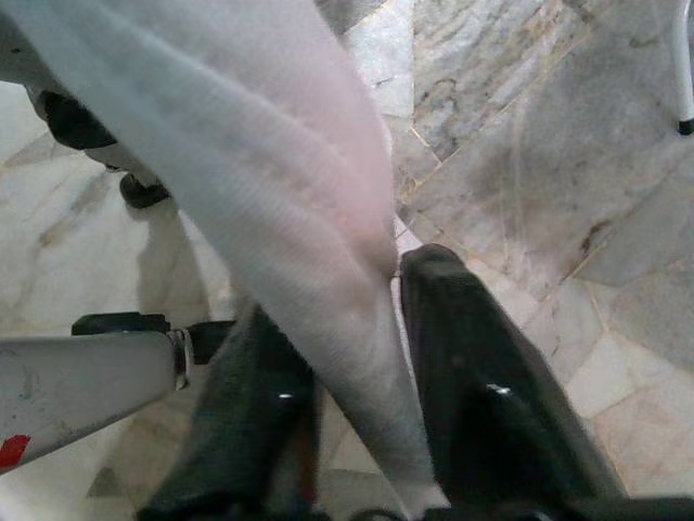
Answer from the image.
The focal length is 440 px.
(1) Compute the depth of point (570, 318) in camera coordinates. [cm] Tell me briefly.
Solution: Approximately 77.0 centimeters.
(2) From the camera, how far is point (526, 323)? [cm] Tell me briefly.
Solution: 76.1 centimeters or so.
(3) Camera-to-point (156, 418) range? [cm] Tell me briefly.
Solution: I'd estimate 70.0 centimeters.
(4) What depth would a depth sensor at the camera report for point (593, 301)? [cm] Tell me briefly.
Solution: It's roughly 77.6 centimeters from the lens.
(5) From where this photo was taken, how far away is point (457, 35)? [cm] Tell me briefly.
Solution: Looks like 81.6 centimeters.
